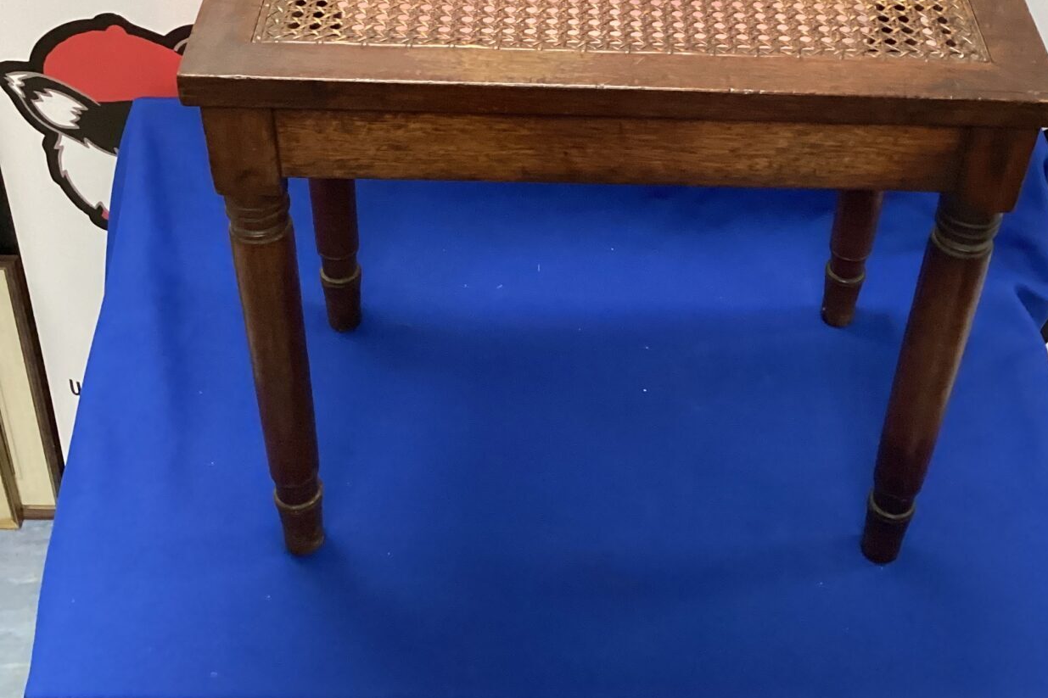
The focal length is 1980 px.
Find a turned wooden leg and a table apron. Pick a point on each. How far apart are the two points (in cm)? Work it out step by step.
Turned wooden leg: pixel (927, 370), depth ~ 140.4 cm
Table apron: pixel (617, 153), depth ~ 130.6 cm
Offset across the image ~ 26.8 cm
Depth offset = 140.4 - 130.6 = 9.8 cm
Straight-line distance = sqrt(offset across the image**2 + depth offset**2) = sqrt(26.8**2 + 9.8**2) = 28.5 cm
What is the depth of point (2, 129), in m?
1.86
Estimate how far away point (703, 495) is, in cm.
155.1
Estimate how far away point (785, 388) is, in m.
1.64
